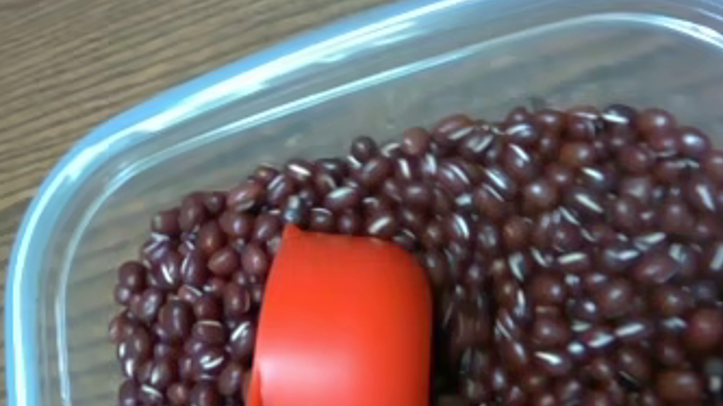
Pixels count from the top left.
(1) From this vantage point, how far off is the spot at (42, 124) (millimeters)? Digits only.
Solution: 246
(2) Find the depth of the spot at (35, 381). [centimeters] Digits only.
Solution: 13.6
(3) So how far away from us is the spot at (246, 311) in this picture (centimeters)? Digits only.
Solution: 14.5
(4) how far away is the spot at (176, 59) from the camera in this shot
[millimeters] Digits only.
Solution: 238
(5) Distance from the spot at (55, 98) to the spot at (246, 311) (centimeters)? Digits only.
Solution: 14.9
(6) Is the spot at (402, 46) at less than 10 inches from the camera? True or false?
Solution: True.
